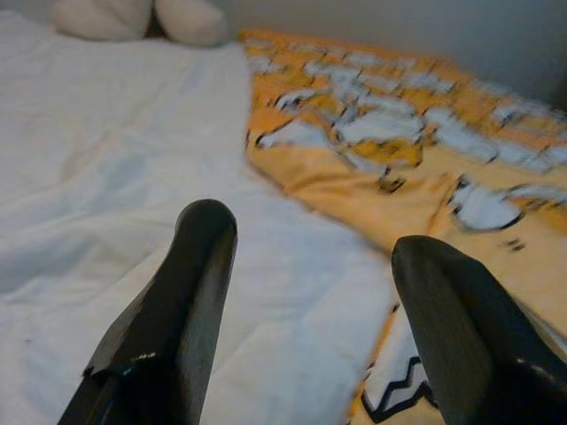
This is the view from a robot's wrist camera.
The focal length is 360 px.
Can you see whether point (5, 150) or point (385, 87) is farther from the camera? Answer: Comparing point (385, 87) and point (5, 150), the more distant object is point (385, 87).
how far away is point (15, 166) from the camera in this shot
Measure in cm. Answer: By my estimate, point (15, 166) is 44.2 cm from the camera.
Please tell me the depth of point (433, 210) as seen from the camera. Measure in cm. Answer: From the lens, point (433, 210) is about 40.3 cm away.
